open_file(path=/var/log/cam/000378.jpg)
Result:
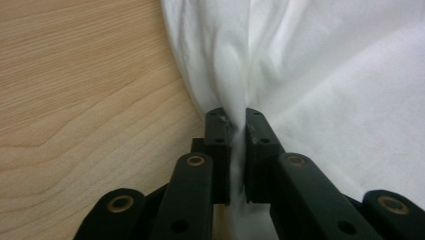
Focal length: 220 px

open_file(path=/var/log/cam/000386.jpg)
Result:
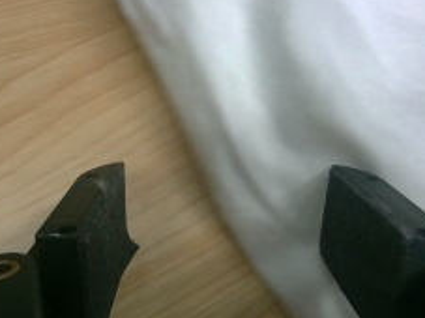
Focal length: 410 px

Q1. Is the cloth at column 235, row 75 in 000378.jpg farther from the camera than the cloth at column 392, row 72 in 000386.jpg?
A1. no

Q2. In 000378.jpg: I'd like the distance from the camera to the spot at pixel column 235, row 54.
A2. 12.5cm

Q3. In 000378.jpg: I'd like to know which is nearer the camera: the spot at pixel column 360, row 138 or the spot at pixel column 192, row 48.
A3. the spot at pixel column 360, row 138

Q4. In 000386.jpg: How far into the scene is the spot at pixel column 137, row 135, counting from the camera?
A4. 13.8cm

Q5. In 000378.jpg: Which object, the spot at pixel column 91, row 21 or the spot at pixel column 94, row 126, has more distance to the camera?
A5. the spot at pixel column 91, row 21

